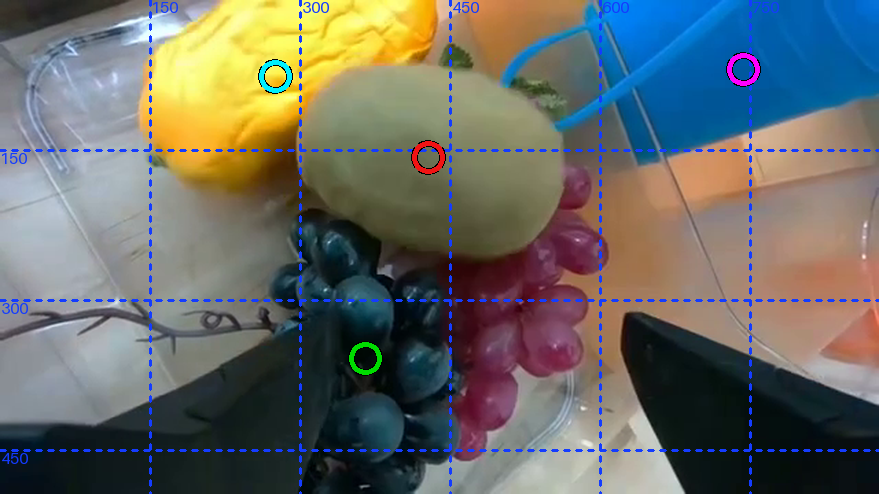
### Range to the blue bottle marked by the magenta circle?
12.4cm

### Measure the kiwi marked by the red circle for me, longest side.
7.0cm

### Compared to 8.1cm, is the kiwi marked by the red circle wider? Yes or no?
no

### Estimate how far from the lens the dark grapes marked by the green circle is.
11.3cm

